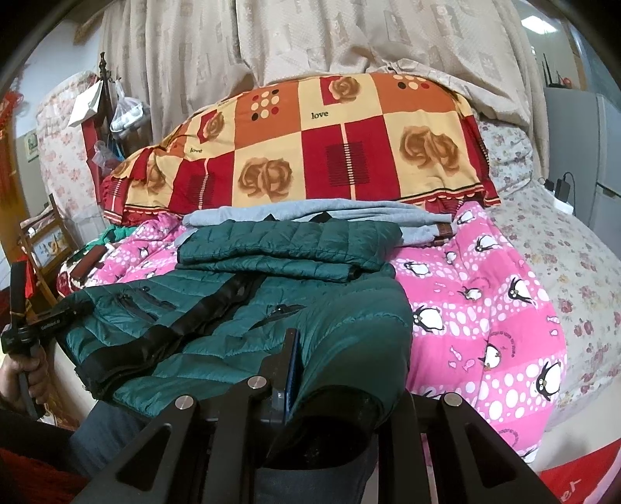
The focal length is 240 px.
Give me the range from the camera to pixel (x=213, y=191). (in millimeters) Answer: 772 millimeters
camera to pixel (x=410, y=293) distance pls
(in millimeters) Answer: 360 millimeters
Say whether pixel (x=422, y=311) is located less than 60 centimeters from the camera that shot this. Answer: yes
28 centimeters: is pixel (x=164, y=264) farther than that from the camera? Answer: yes
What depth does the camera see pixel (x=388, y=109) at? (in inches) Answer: 22.3 inches
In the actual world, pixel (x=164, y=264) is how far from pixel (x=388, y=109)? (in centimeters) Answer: 79.1 centimeters
